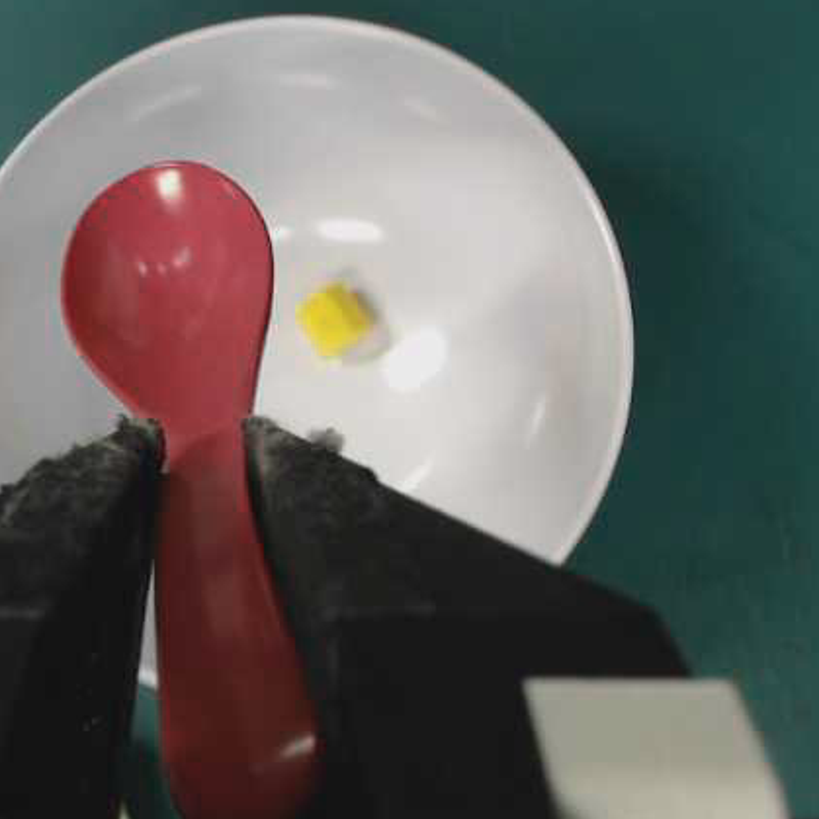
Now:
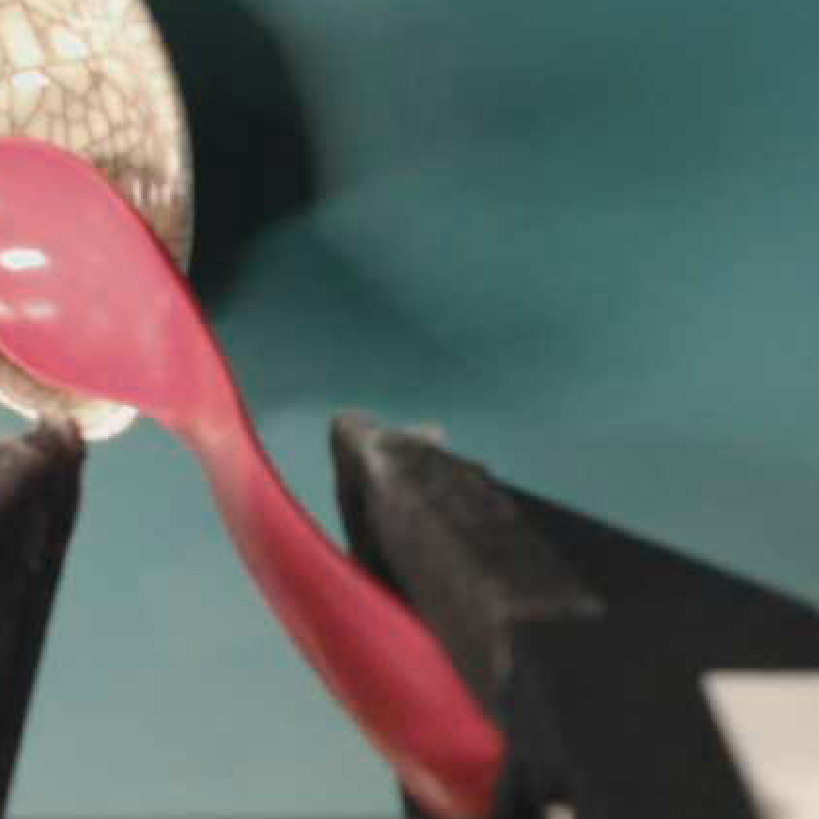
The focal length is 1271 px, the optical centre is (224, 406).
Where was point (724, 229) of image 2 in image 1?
out of view
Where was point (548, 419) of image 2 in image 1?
out of view
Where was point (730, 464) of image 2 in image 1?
out of view
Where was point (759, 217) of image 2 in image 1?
out of view
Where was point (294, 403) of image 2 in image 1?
out of view
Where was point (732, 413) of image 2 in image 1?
out of view
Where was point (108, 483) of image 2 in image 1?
out of view
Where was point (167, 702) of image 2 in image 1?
out of view
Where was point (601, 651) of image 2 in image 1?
on the gripper
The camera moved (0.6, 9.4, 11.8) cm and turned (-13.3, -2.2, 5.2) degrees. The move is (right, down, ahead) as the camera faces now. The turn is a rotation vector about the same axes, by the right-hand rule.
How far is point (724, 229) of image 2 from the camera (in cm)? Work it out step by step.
Same point in image 1: out of view, so can't triangulate
Estimated depth ~ 20.5 cm
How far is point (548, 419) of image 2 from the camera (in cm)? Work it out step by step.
Same point in image 1: out of view, so can't triangulate
Estimated depth ~ 21.5 cm
